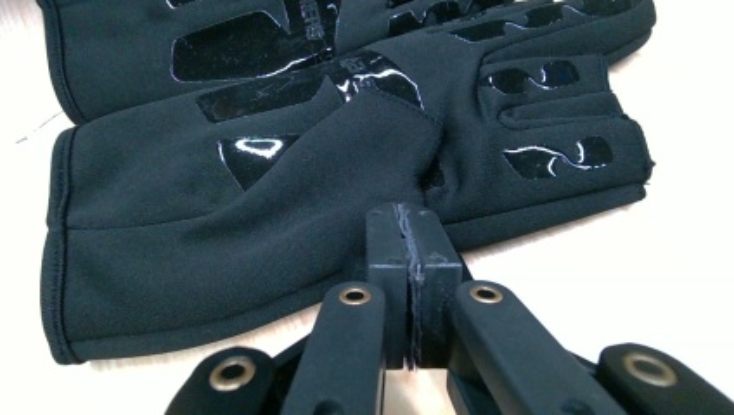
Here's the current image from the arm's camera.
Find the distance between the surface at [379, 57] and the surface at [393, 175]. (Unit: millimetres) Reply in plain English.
My estimate is 57 mm.
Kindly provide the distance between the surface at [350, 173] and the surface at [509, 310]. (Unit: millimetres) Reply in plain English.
About 66 mm apart.
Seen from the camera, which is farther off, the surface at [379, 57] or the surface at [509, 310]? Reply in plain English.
The surface at [379, 57] is further.
